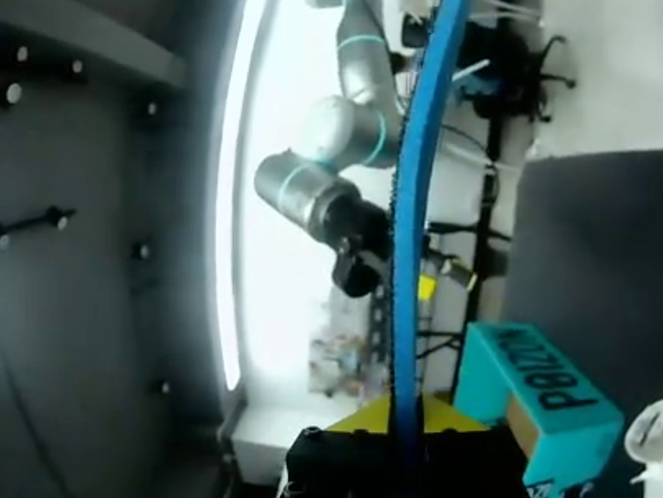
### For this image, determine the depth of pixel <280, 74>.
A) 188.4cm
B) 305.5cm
B

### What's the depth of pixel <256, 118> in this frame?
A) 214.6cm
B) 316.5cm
B

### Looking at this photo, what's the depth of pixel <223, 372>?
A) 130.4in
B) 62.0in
A

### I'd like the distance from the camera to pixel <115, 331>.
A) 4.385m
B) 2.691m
B

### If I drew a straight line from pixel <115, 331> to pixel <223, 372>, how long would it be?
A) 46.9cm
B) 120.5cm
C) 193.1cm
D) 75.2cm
B

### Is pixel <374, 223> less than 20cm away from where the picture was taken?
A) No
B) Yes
A

